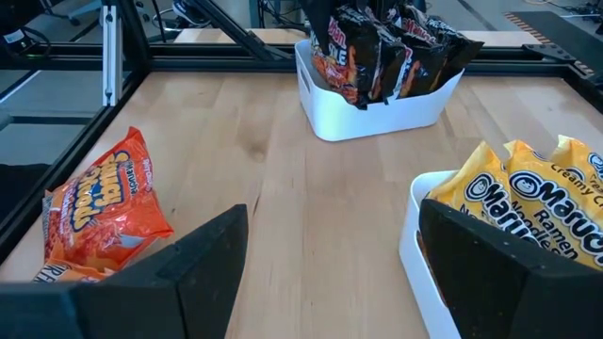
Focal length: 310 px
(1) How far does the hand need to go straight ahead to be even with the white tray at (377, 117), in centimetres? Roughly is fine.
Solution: The white tray at (377, 117): 28 cm.
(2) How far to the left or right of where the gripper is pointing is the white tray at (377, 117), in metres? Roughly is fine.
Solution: From here, 0.08 m right.
